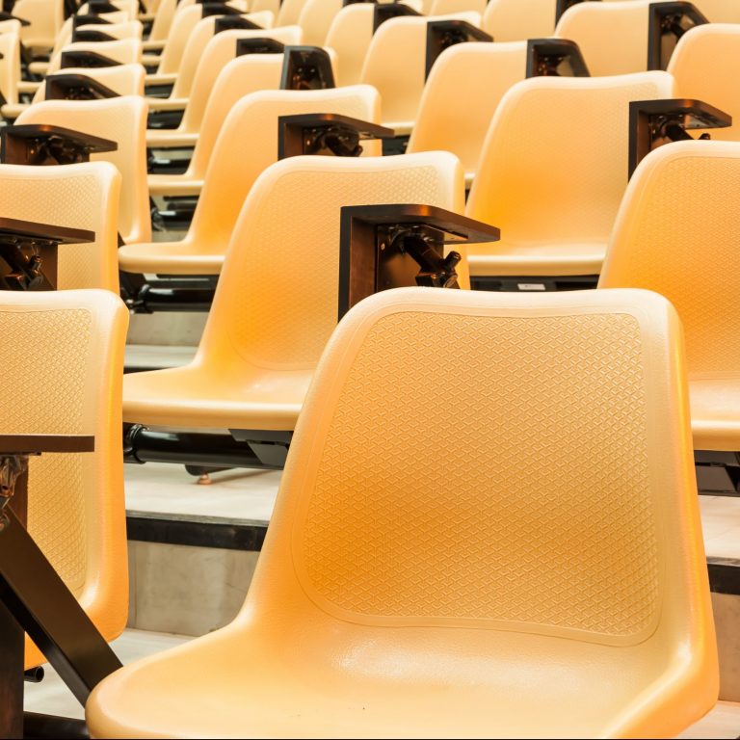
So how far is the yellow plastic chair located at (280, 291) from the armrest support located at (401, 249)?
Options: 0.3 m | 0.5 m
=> 0.5 m
